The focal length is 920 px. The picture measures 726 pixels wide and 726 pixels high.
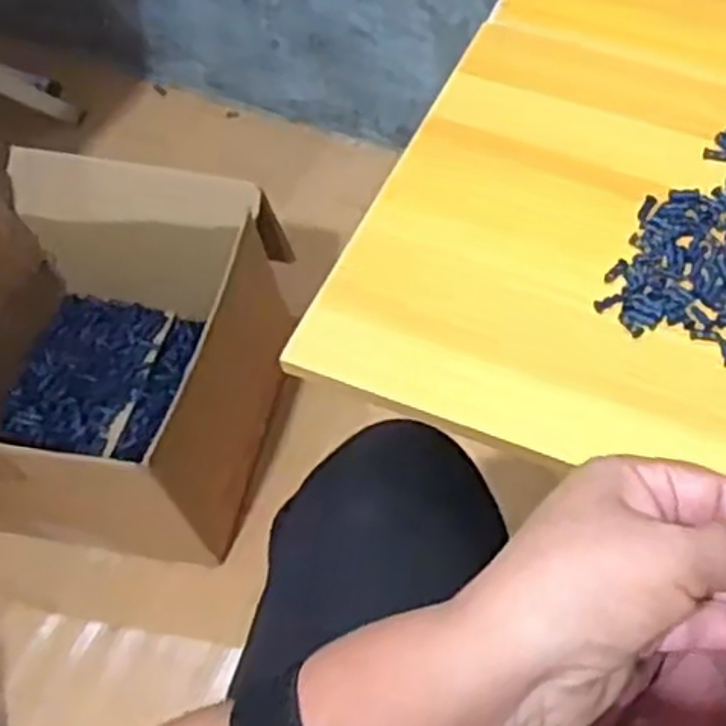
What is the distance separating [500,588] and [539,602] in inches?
0.56

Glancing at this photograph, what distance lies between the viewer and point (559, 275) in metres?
0.514

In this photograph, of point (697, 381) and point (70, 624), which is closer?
point (697, 381)

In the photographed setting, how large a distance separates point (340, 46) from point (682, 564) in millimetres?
1026

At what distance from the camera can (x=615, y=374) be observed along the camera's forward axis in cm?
48.3

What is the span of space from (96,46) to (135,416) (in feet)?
2.164

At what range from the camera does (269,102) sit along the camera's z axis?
1.284m

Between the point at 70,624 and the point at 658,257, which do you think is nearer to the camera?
the point at 658,257

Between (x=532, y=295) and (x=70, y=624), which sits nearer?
(x=532, y=295)

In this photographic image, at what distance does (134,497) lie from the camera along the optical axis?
3.456 ft

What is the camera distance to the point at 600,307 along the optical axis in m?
0.502

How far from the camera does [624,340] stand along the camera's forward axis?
491 mm

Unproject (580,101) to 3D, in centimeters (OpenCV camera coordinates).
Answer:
(14.0, -16.6, 56.3)

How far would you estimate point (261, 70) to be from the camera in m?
1.257

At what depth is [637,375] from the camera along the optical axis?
1.576ft

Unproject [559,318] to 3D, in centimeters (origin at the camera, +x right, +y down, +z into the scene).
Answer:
(11.2, -2.5, 50.1)

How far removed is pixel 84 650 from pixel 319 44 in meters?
0.759

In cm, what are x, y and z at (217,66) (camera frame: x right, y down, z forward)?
(-18.7, -40.8, 128.7)

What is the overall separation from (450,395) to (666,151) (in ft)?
0.692

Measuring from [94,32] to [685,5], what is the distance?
101.1 cm

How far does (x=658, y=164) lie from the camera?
1.780 ft
